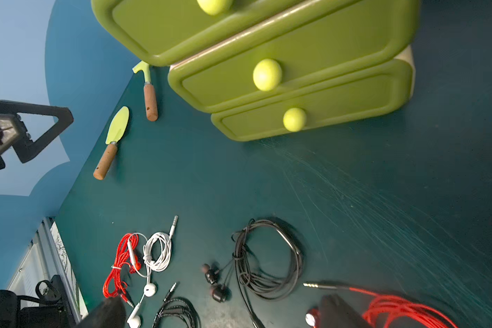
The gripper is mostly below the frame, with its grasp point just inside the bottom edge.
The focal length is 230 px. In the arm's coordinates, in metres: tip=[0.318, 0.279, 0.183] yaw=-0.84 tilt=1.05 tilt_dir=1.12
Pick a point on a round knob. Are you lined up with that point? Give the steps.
Round knob: pixel (267, 74)
Spot straight below the gripper: (316, 313)
Error right in the image ~ 0.019 m (as if seen from straight overhead; perspective puts the point's pixel left of the landing spot)
Error up in the image ~ 0.163 m
Image right, in the arm's axes = (cos(yaw), sin(yaw)) = (cos(-0.84), sin(-0.84)) = (0.667, -0.745)
Image up, in the arm's axes = (-sin(yaw), cos(yaw)) = (0.745, 0.667)
Move = error right * image right + error up * image up = 0.019 * (0.667, -0.745) + 0.163 * (0.745, 0.667) = (0.134, 0.095) m
Goal = tip + move = (0.318, 0.279) + (0.134, 0.095) = (0.452, 0.374) m
Length of the move = sqrt(0.134**2 + 0.095**2) = 0.164 m
Lined up (within 0.02 m)? 0.164 >= 0.02, so no
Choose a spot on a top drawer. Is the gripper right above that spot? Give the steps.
Top drawer: pixel (151, 14)
Spot straight below the gripper: (316, 313)
Error right in the image ~ -0.038 m
Error up in the image ~ 0.181 m
Image right, in the arm's axes = (cos(yaw), sin(yaw)) = (cos(-0.84), sin(-0.84)) = (0.667, -0.745)
Image up, in the arm's axes = (-sin(yaw), cos(yaw)) = (0.745, 0.667)
Move = error right * image right + error up * image up = -0.038 * (0.667, -0.745) + 0.181 * (0.745, 0.667) = (0.109, 0.149) m
Goal = tip + move = (0.318, 0.279) + (0.109, 0.149) = (0.427, 0.428) m
Length of the move = sqrt(0.109**2 + 0.149**2) = 0.185 m
Lined up (within 0.02 m)? 0.185 >= 0.02, so no
